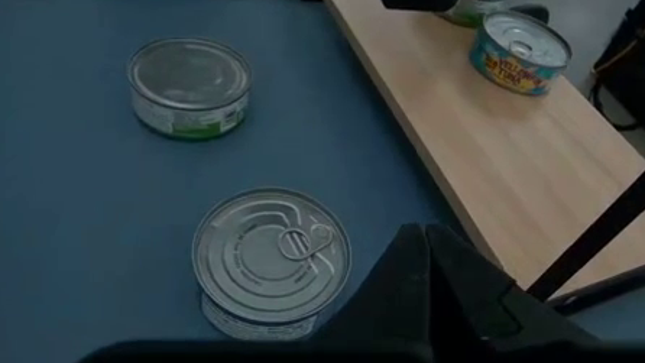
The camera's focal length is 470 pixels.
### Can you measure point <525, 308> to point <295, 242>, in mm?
212 millimeters

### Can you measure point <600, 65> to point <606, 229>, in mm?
2493 millimeters

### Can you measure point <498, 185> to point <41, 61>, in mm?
351 millimeters

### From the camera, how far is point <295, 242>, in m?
Its depth is about 0.271 meters.

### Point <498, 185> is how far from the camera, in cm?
The depth is 31.1 centimeters.

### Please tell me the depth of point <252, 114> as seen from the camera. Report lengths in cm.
Maybe 37.7 centimeters.

